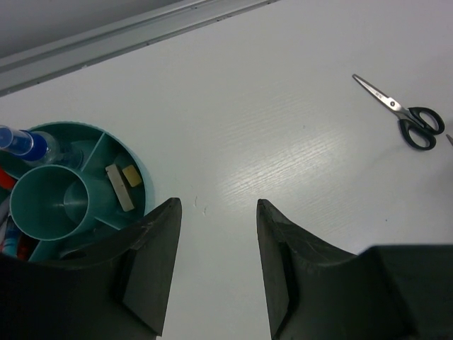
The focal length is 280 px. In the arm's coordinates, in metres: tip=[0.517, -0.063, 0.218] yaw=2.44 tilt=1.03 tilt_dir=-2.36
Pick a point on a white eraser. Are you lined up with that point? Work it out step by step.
White eraser: pixel (119, 188)
Spot straight below the gripper: (203, 209)
Offset right in the image ≈ -0.090 m
Offset up in the image ≈ 0.022 m
Image right, in the arm's axes = (cos(yaw), sin(yaw)) = (cos(2.44), sin(2.44)) = (-0.764, 0.645)
Image up, in the arm's axes = (-sin(yaw), cos(yaw)) = (-0.645, -0.764)
Move = offset right · image right + offset up · image up = -0.090 · (-0.764, 0.645) + 0.022 · (-0.645, -0.764) = (0.055, -0.075) m
Target = tip + move = (0.517, -0.063) + (0.055, -0.075) = (0.572, -0.138) m
Length of the move = √(0.055² + (-0.075)²) = 0.093 m
Lined up (within 0.02 m)? 0.093 ≥ 0.02, so no
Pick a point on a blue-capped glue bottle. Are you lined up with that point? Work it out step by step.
Blue-capped glue bottle: pixel (25, 144)
Spot straight below the gripper: (203, 209)
Offset right in the image ≈ -0.137 m
Offset up in the image ≈ 0.046 m
Image right, in the arm's axes = (cos(yaw), sin(yaw)) = (cos(2.44), sin(2.44)) = (-0.764, 0.645)
Image up, in the arm's axes = (-sin(yaw), cos(yaw)) = (-0.645, -0.764)
Move = offset right · image right + offset up · image up = -0.137 · (-0.764, 0.645) + 0.046 · (-0.645, -0.764) = (0.075, -0.124) m
Target = tip + move = (0.517, -0.063) + (0.075, -0.124) = (0.592, -0.187) m
Length of the move = √(0.075² + (-0.124)²) = 0.145 m
Lined up (within 0.02 m)? 0.145 ≥ 0.02, so no
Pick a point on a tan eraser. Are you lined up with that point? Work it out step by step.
Tan eraser: pixel (132, 176)
Spot straight below the gripper: (203, 209)
Offset right in the image ≈ -0.076 m
Offset up in the image ≈ 0.034 m
Image right, in the arm's axes = (cos(yaw), sin(yaw)) = (cos(2.44), sin(2.44)) = (-0.764, 0.645)
Image up, in the arm's axes = (-sin(yaw), cos(yaw)) = (-0.645, -0.764)
Move = offset right · image right + offset up · image up = -0.076 · (-0.764, 0.645) + 0.034 · (-0.645, -0.764) = (0.036, -0.075) m
Target = tip + move = (0.517, -0.063) + (0.036, -0.075) = (0.553, -0.138) m
Length of the move = √(0.036² + (-0.075)²) = 0.083 m
Lined up (within 0.02 m)? 0.083 ≥ 0.02, so no
